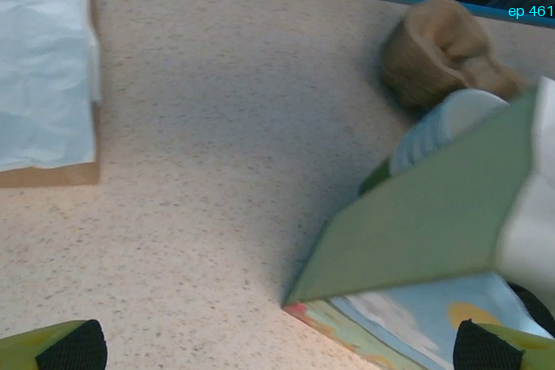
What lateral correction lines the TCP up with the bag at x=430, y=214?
right: 8.3 cm

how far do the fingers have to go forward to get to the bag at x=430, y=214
11.7 cm

